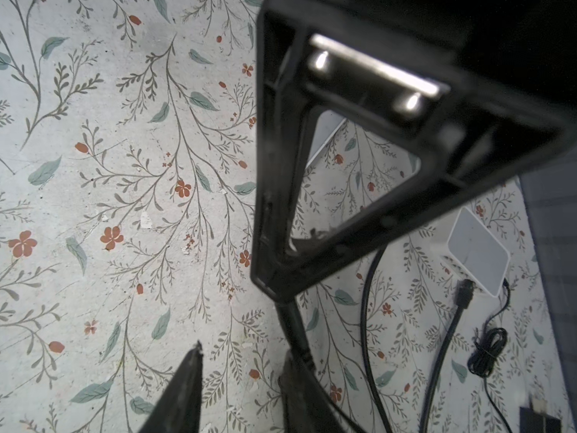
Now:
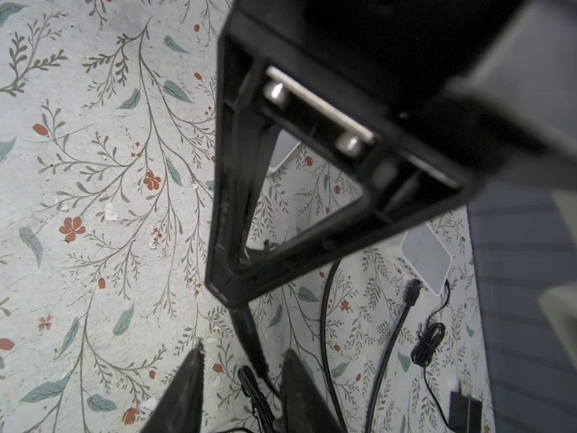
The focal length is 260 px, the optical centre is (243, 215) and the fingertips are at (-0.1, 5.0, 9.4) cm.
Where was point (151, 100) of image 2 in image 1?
[179, 112]
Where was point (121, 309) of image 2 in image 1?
[158, 314]
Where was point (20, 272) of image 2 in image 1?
[67, 279]
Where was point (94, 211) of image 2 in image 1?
[131, 220]
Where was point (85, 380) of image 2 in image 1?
[128, 383]
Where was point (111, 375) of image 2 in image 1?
[151, 379]
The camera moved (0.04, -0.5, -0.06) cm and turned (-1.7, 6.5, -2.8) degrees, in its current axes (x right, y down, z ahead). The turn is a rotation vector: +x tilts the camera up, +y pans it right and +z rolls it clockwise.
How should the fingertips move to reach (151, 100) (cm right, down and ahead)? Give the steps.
Match in image 1: (179, 112)
Lens distortion: small
With the camera's turn undone = (179, 112) rotated by (1.7, -6.5, 2.8) degrees = (151, 95)
Disparity in y = 95 − 100 = -5 px, too small to triangulate
Estimated depth ≈ 24.7 cm
Right of the camera ≈ -8.7 cm
Down from the camera ≈ -10.3 cm
Offset = (right, down, depth) − fingertips = (-8.7, -10.3, 24.7) − (-0.1, 5.0, 9.4) = (-8.6, -15.3, 15.3) cm
Between the fingers? no
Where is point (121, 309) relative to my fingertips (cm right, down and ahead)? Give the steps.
Match in image 1: (158, 314)
Lens distortion: small
With the camera's turn undone = (158, 314) rotated by (1.7, -6.5, 2.8) degrees = (120, 304)
Disparity in y = 304 − 309 = -5 px, too small to triangulate
Estimated depth ≈ 22.1 cm
Right of the camera ≈ -10.4 cm
Down from the camera ≈ 7.5 cm
Offset = (right, down, depth) − fingertips = (-10.4, 7.5, 22.1) − (-0.1, 5.0, 9.4) = (-10.3, 2.5, 12.7) cm
Between the fingers? no
